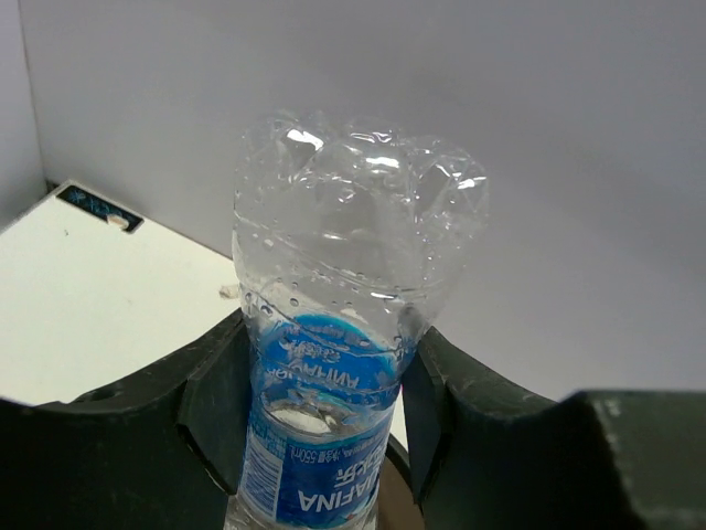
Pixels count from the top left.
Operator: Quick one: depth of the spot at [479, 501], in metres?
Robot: 0.063 metres
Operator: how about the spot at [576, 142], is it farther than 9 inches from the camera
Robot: yes
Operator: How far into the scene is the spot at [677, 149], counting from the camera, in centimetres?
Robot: 38.3 centimetres
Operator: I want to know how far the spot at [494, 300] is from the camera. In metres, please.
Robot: 0.549 metres
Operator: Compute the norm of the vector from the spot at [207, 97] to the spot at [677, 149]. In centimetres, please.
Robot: 45.6 centimetres
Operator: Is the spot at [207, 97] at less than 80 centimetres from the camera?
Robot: yes
